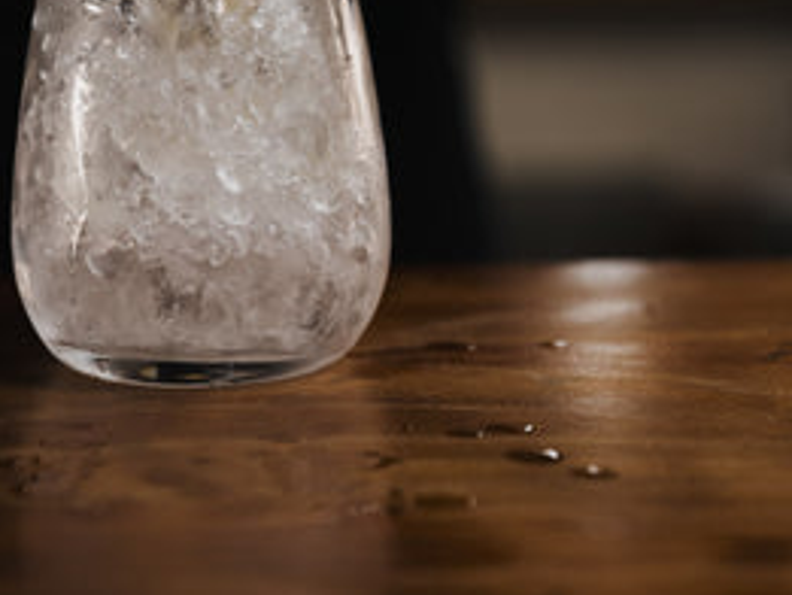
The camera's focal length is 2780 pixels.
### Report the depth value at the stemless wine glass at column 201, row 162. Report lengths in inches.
roughly 24.8 inches

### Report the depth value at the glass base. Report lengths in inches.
roughly 25.5 inches

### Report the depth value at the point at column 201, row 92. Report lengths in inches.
roughly 25.0 inches

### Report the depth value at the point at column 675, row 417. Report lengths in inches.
roughly 24.8 inches

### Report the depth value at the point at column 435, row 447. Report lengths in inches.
roughly 24.0 inches

